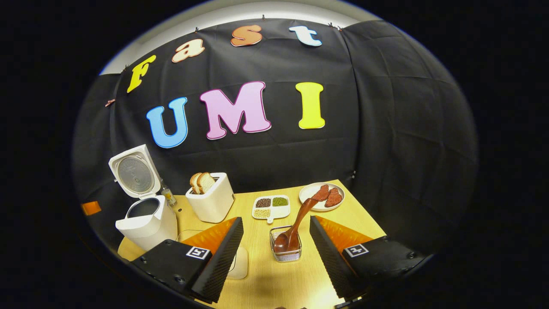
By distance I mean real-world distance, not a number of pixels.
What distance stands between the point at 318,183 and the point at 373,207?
1.819 feet

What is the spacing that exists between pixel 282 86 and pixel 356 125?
549mm

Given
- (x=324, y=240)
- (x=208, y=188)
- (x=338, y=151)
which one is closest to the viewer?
(x=324, y=240)

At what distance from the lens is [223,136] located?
0.69m

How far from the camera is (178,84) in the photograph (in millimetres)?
536

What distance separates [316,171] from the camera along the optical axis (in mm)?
829

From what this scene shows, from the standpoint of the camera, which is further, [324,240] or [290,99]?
[290,99]

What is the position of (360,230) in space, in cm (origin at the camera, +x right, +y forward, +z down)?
(27.8, 32.9, 27.1)

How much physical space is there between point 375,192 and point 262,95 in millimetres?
982

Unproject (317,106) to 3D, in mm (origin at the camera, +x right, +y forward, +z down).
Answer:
(239, 710, -334)

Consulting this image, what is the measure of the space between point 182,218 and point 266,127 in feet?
2.25

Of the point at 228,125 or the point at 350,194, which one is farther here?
the point at 228,125

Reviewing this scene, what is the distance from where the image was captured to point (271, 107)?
68.2 centimetres

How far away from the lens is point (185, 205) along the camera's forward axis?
59.3 cm

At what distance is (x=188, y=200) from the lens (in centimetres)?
42.9

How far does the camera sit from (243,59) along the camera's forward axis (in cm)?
56.9

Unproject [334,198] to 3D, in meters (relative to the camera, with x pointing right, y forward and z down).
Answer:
(0.241, 0.509, 0.187)

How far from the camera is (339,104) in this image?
2.360ft

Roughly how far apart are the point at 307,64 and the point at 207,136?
74.9 cm

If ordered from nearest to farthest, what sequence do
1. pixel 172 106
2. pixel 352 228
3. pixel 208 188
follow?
1. pixel 352 228
2. pixel 208 188
3. pixel 172 106

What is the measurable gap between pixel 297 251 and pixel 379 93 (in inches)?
38.21

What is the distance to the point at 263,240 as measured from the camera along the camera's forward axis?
0.38 meters
